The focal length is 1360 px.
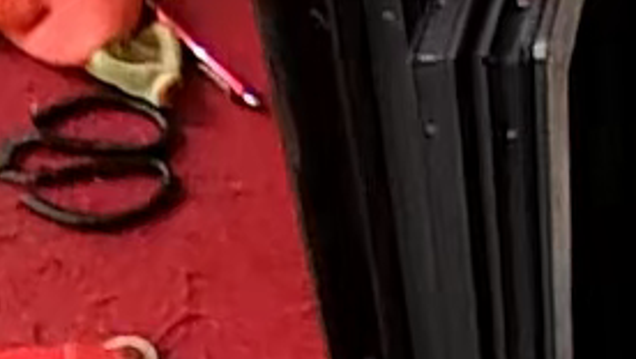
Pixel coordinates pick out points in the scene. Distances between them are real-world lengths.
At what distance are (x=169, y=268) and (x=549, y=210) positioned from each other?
249 millimetres

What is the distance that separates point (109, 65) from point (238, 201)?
5.93 inches

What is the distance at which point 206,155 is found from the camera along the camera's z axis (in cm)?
90.3

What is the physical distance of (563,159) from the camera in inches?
24.80

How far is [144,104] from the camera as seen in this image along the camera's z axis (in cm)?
93.1

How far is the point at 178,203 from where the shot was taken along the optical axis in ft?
2.84

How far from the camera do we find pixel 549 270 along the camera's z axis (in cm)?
72.3

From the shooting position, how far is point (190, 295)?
0.80 meters

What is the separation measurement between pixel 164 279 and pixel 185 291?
0.050ft

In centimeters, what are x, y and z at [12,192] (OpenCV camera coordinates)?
(-19.6, 0.8, 86.1)

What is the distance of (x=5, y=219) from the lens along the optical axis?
840 mm

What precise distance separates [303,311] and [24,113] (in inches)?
10.35

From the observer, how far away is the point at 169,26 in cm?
100.6

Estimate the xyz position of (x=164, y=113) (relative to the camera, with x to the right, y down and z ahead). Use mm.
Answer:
(-105, -45, 924)

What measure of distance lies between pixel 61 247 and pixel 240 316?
0.12 m

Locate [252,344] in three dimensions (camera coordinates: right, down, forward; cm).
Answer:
(-3.8, 9.5, 78.3)

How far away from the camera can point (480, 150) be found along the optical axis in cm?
61.7

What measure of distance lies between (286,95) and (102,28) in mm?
360
